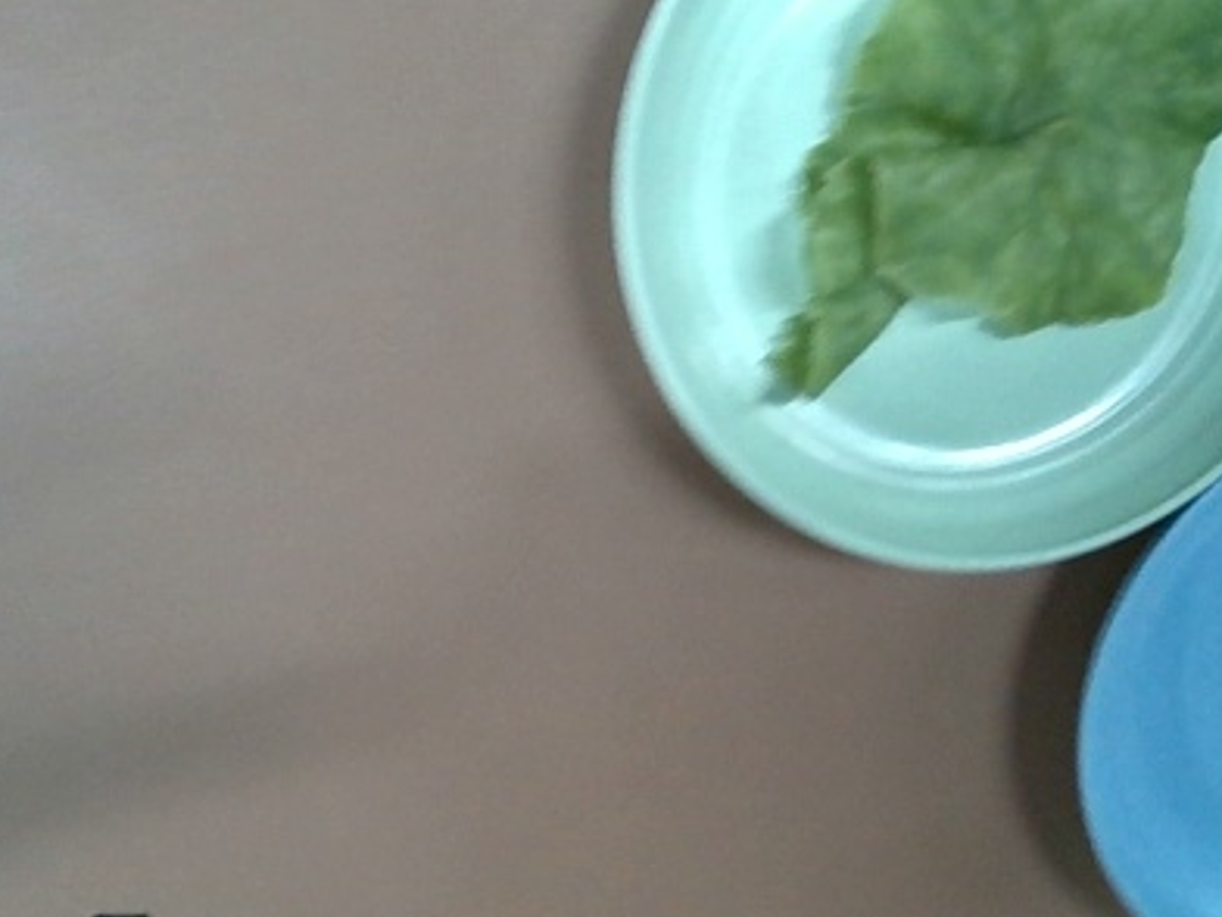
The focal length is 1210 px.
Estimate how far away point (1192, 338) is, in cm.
33.1
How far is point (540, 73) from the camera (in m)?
0.31
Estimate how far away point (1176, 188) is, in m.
0.32
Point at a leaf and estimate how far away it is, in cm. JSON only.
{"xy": [1048, 79], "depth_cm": 30.5}
